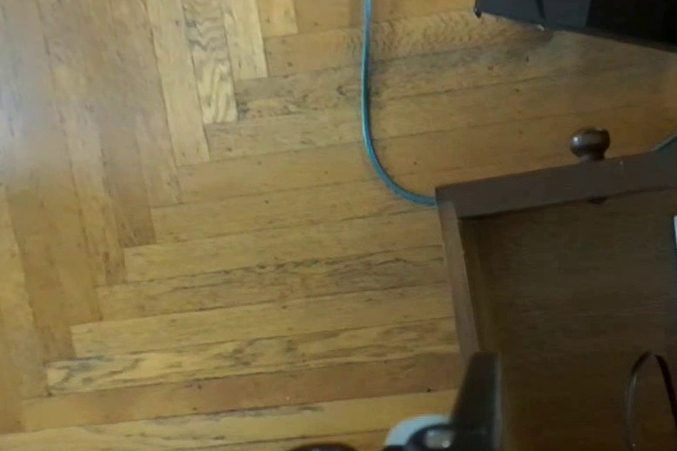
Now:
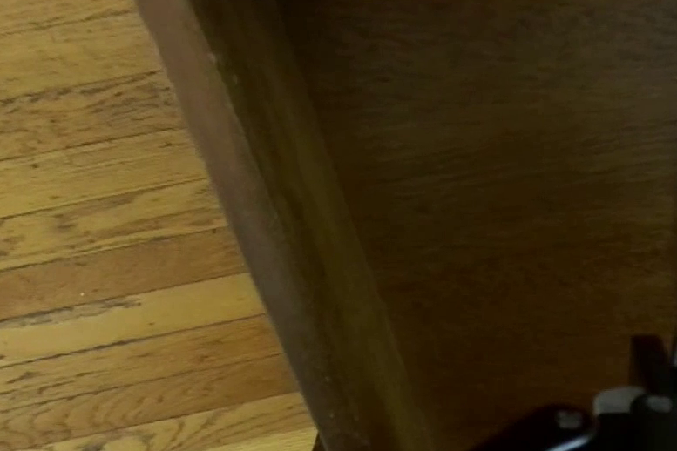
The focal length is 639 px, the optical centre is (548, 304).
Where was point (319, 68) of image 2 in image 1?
[494, 257]
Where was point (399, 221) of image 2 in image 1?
[520, 332]
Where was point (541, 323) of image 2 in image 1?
[590, 398]
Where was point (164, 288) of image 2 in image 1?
[342, 400]
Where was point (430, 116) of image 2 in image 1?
[542, 282]
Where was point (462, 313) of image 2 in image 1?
[546, 387]
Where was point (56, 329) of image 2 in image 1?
[263, 422]
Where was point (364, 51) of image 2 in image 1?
[515, 251]
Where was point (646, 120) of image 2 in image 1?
[651, 292]
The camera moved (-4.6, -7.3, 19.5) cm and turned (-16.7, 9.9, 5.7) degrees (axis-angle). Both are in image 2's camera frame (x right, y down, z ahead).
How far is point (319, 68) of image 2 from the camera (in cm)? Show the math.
In image 1: (494, 257)
Lens distortion: small
With the camera's turn undone = (494, 257) rotated by (16.7, -9.9, -5.7) degrees = (357, 67)
Disparity in x = 357 - 319 = 38 px
Pixels from centre = 357 - 548 = -191 px
Depth = (focal length × move right - pixels from centre × move ahead) / disparity = (639 × (-4.6) - (-191) × 19.5) / 38 = (-2939.4 - (-3724.5)) / 38 = 785.1 / 38 = 20.7 cm
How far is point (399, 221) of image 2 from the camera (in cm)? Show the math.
In image 1: (520, 332)
Lens distortion: small
With the camera's turn undone = (520, 332) rotated by (16.7, -9.9, -5.7) degrees = (398, 149)
Disparity in y = 149 - 221 = -72 px
Pixels from centre = 149 - 304 = -155 px
Depth = (focal length × move down - pixels from centre × move ahead) / disparity = (639 × (-7.3) - (-155) × 19.5) / (-72) = (-4664.7 - (-3022.5)) / (-72) = -1642.2 / (-72) = 22.8 cm
